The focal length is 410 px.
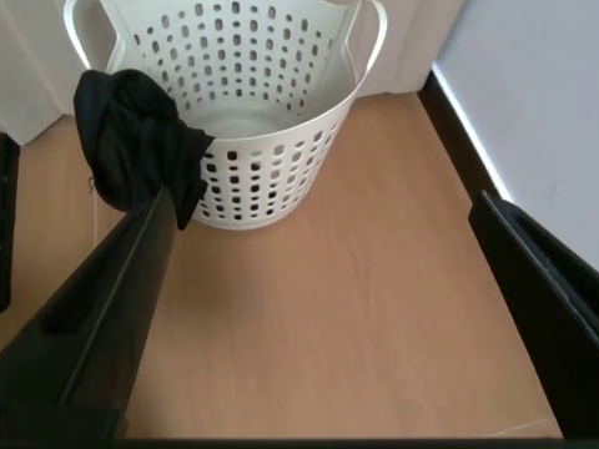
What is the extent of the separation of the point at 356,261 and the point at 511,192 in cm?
35.6

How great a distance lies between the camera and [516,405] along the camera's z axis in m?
0.724

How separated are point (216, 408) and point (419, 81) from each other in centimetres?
88.5

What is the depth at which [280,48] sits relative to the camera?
815mm

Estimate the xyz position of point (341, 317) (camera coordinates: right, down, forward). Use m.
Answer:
(0.079, 0.179, 0.774)

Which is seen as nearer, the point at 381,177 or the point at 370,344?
the point at 370,344

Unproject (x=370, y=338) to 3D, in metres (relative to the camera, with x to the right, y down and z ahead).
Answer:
(0.132, 0.216, 0.761)

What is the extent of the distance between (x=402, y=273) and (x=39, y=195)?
0.784m

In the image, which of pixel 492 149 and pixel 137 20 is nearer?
pixel 137 20

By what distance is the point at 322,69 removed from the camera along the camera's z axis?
30.82 inches

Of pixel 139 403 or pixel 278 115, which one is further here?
pixel 278 115

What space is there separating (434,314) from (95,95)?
2.289ft

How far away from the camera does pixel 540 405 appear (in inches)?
28.64

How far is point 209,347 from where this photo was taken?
0.724 meters

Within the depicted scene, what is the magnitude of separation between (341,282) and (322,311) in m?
0.072

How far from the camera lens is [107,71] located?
2.006 ft

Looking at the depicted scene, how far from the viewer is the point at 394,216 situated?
90.1 cm

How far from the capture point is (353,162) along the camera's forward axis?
3.160 feet

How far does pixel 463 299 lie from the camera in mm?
817

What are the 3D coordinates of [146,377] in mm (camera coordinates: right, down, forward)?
(-265, 265, 687)

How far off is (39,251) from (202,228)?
12.66 inches
